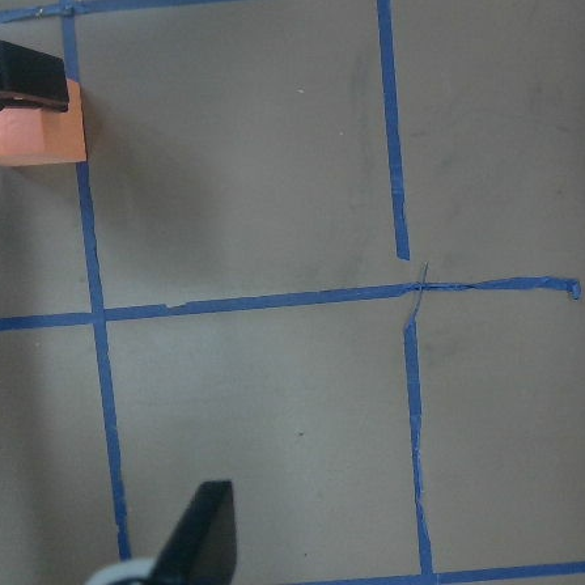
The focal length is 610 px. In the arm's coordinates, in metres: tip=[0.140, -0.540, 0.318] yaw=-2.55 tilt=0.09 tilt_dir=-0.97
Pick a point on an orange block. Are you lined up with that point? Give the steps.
Orange block: pixel (11, 136)
Where the gripper would land: (390, 341)
Gap right in the picture ≈ -0.257 m
Gap up in the picture ≈ 0.153 m
Picture right, in the arm's axes = (cos(yaw), sin(yaw)) = (cos(-2.55), sin(-2.55)) = (-0.830, -0.558)
Picture up, in the arm's axes = (-sin(yaw), cos(yaw)) = (0.558, -0.830)
Move = gap right × picture right + gap up × picture up = -0.257 × (-0.830, -0.558) + 0.153 × (0.558, -0.830) = (0.299, 0.016) m
Goal = tip + move = (0.140, -0.540) + (0.299, 0.016) = (0.439, -0.524) m
Length of the move = √(0.299² + 0.016²) = 0.299 m
Lined up (within 0.02 m)? 0.299 ≥ 0.02, so no
